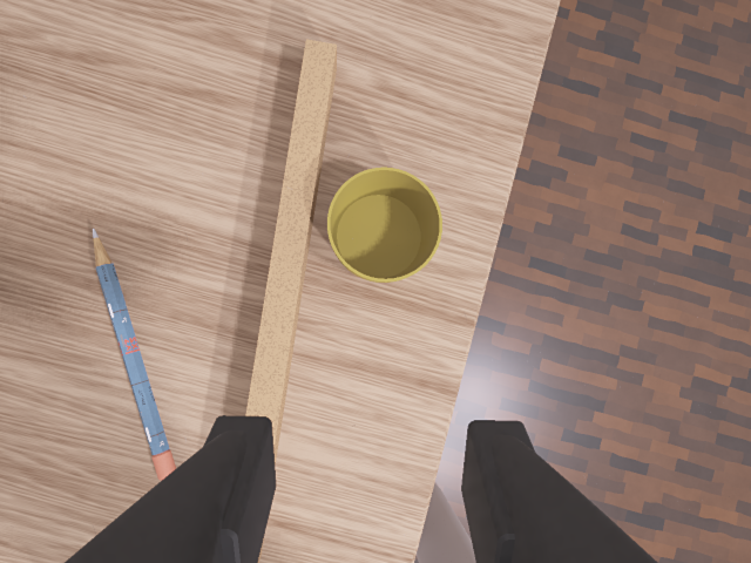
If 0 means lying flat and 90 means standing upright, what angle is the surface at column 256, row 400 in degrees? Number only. 0
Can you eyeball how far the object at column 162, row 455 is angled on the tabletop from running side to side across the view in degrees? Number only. 72
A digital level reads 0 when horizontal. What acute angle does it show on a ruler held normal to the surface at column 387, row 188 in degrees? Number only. 7
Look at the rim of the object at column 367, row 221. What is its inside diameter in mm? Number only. 51
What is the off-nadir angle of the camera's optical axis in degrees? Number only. 6
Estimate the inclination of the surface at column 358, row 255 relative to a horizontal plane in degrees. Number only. 0
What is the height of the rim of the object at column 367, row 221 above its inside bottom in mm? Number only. 37
